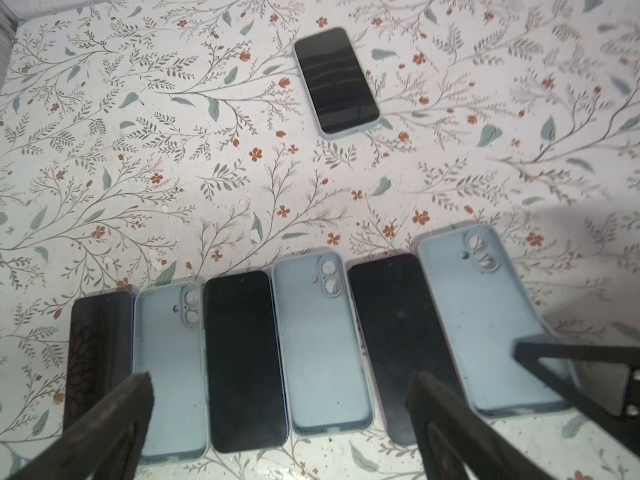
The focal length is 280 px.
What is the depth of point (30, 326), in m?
0.310
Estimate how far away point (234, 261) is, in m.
0.302
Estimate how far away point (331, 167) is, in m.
0.321
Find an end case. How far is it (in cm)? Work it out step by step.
Position in the image: (481, 320)
Endpoints: (445, 339), (534, 310)
Apparent span = √((534 − 445)² + (339 − 310)²) = 94 px
Real span ≈ 8.4 cm
Depth = focal length × real span / apparent span = 280 × 8.4 / 94 = 25.0 cm
